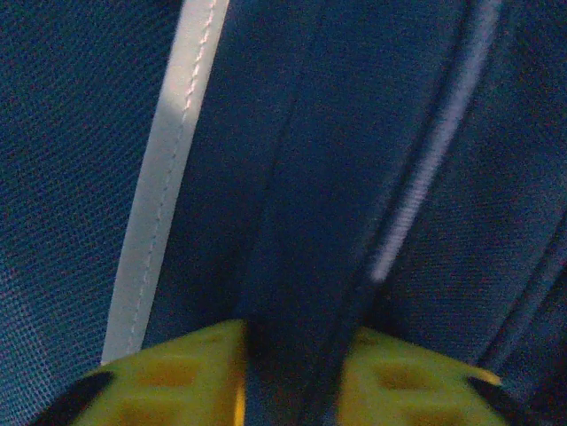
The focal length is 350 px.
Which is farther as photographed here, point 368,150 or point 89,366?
point 89,366

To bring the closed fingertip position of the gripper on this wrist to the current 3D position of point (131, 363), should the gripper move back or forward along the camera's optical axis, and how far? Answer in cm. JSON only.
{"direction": "back", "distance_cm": 2.6}

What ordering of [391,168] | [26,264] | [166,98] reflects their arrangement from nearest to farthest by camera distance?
[391,168], [166,98], [26,264]

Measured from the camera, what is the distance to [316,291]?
0.07m

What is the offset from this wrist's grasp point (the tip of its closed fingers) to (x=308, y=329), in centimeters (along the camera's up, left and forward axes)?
(0.9, -0.4, -1.8)

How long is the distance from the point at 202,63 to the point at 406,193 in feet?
0.19

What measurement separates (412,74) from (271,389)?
7.6 cm

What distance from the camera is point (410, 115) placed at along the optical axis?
0.06 m

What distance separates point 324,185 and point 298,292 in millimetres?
25

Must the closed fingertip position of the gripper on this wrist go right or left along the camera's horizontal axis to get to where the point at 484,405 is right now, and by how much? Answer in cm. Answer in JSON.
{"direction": "right", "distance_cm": 3.1}

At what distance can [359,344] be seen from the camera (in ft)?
0.25

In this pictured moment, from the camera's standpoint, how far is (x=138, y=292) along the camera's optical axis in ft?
0.34

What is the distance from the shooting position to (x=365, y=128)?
6.6cm

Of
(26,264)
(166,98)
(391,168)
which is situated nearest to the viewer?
(391,168)

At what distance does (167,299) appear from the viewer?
0.338 ft

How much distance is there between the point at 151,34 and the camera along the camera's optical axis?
8.3 centimetres

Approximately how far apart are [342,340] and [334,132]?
4.4 centimetres

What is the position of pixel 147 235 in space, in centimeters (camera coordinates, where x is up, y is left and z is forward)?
(-0.7, 4.0, 10.0)

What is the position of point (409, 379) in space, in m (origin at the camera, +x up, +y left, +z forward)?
(-0.034, -0.026, 0.069)

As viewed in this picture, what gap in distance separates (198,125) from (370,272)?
57 millimetres

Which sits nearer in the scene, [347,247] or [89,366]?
[347,247]

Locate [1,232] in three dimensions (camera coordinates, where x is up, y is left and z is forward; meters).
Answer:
(-0.006, 0.087, 0.105)

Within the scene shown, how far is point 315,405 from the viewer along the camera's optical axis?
0.254 feet

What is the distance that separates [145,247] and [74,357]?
0.04 m

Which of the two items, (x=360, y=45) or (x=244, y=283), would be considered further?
(x=244, y=283)

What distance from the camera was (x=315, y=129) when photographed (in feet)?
0.24

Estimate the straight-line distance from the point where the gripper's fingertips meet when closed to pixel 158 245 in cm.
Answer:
4.6
